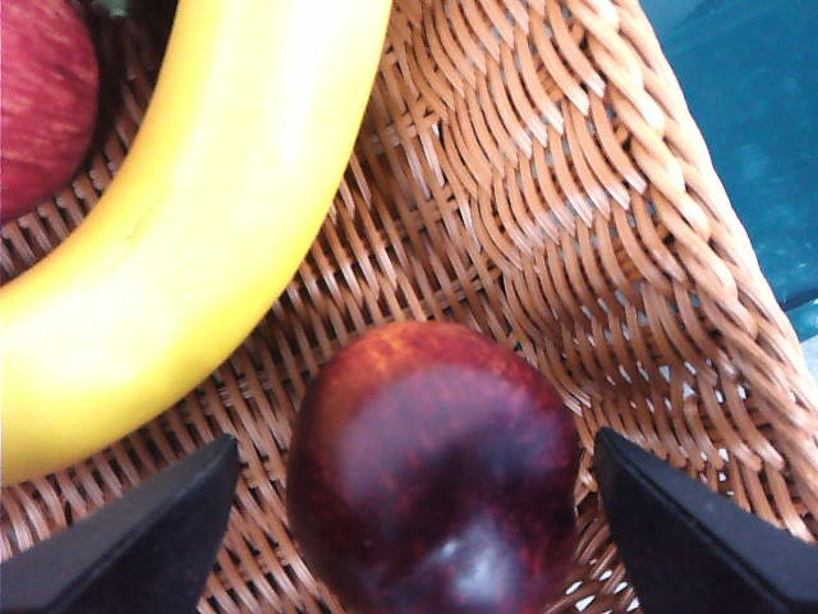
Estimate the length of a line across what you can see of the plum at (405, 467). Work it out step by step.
True span ≈ 5.4 cm
Edges: (288, 467), (578, 467)
Apparent span = 578 - 288 = 290 px
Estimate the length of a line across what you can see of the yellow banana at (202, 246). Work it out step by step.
True span ≈ 4.1 cm
Edges: (108, 187), (280, 294)
Apparent span = √((280 - 108)² + (294 - 187)²) = 203 px
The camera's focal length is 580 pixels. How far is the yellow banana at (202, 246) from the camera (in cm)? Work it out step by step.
Depth = focal length × true span / apparent span = 580 × 4.1 / 203 = 11.7 cm
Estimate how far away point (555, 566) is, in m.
0.103
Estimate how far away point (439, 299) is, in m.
0.160
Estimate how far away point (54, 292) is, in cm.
11.1
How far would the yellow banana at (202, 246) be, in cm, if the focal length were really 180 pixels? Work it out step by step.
Depth = focal length × true span / apparent span = 180 × 4.1 / 203 = 3.6 cm
